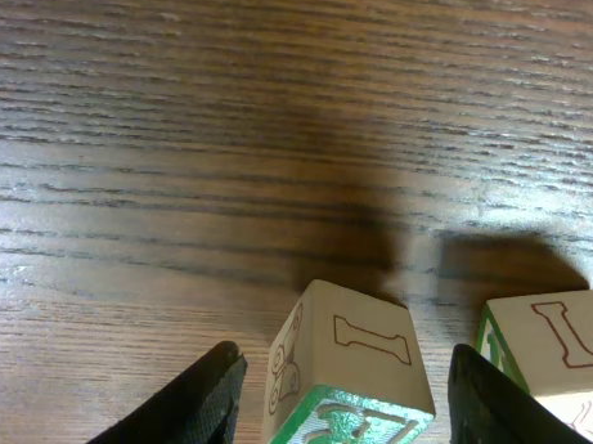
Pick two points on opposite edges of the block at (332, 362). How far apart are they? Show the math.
Physical span ≈ 3.7 cm
Edge pixels: (269, 362), (422, 362)
Span in pixels = 422 − 269 = 153 px
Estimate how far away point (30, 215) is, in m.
0.092
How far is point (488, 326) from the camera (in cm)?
10.9
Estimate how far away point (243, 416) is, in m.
0.136
